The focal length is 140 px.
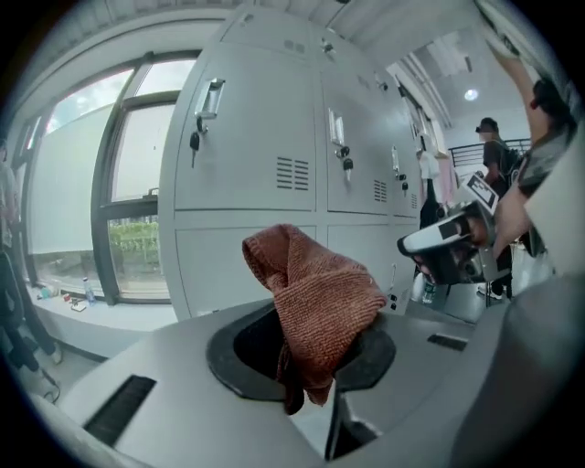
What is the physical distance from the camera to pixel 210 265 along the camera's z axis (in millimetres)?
200

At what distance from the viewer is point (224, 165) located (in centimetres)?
19.2

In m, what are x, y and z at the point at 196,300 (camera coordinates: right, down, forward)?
(-0.164, 0.112, 0.192)

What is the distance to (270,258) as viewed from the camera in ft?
0.323

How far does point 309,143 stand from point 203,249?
0.278 m

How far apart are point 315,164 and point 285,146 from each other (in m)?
0.071

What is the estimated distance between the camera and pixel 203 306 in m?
0.198

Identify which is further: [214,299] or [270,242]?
[214,299]

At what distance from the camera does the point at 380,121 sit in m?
0.361

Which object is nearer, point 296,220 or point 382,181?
point 296,220

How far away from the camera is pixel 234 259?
0.707 ft

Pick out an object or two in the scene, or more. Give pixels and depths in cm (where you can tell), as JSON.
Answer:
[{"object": "rust-brown knitted cloth", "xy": [315, 292]}, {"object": "window", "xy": [138, 183]}, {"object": "locker doors", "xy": [248, 138], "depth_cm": 20.1}]

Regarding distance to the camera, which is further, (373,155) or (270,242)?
(373,155)

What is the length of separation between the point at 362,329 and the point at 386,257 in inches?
17.00

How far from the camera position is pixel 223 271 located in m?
0.210

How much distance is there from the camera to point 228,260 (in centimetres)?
21.2

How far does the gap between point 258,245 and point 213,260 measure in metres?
0.148

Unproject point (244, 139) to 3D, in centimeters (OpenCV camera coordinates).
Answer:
(-8.2, -16.0, 19.8)
